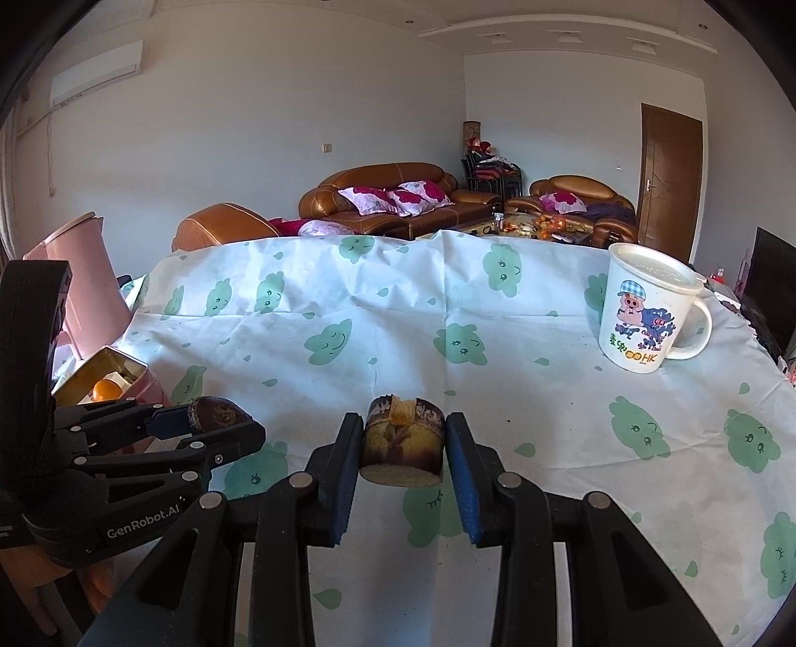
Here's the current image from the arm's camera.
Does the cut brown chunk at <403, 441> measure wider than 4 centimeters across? No.
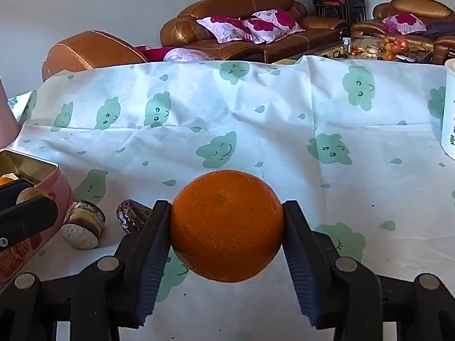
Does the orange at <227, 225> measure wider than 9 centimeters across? No.
